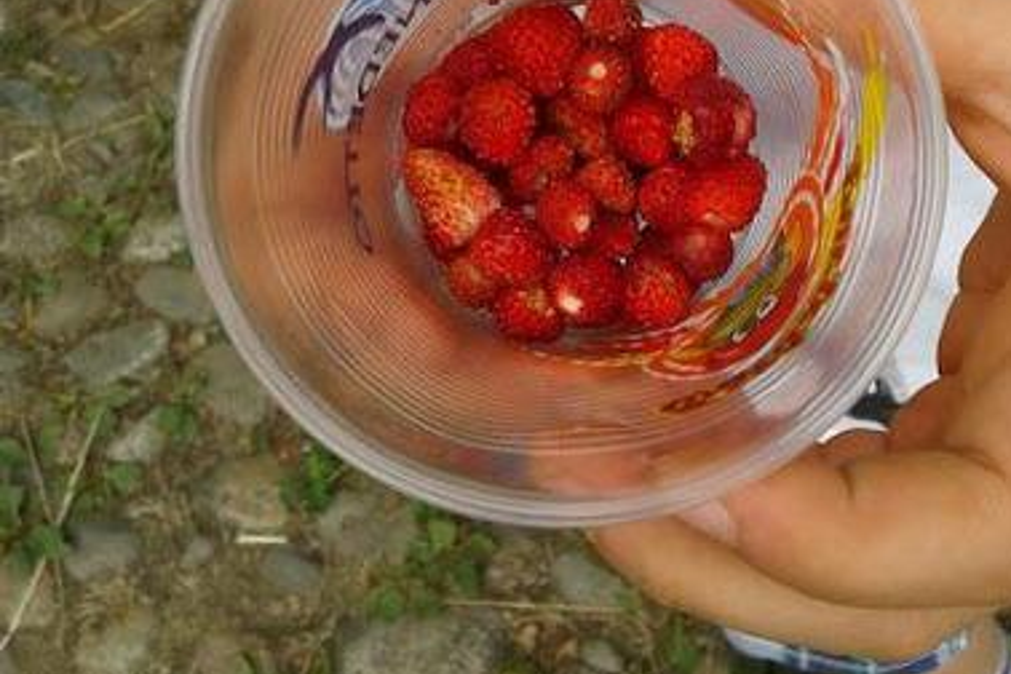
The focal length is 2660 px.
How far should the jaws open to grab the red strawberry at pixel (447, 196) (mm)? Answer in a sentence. Width-wise, the red strawberry at pixel (447, 196) comes in at 11 millimeters.
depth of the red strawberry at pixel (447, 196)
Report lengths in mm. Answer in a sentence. The red strawberry at pixel (447, 196) appears at a camera distance of 392 millimeters.
